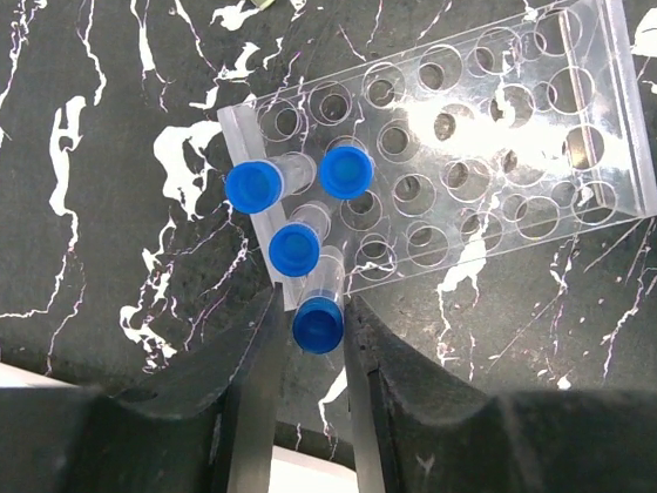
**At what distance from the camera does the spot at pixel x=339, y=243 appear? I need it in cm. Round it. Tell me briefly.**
The estimated depth of the spot at pixel x=339, y=243 from the camera is 21 centimetres.

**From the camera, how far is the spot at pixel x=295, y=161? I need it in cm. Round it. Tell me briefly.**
Relative to the camera, the spot at pixel x=295, y=161 sits at a depth of 20 centimetres.

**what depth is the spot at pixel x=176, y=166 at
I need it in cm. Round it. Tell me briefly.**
The range from the camera to the spot at pixel x=176, y=166 is 21 centimetres.

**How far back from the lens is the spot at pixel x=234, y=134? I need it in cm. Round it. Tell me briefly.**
From the viewpoint of this photo, the spot at pixel x=234, y=134 is 20 centimetres away.

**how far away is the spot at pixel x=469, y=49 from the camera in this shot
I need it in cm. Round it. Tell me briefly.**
Seen from the camera, the spot at pixel x=469, y=49 lies at a depth of 19 centimetres.

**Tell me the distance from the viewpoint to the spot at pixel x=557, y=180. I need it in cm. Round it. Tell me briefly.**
In this image, the depth of the spot at pixel x=557, y=180 is roughly 20 centimetres.

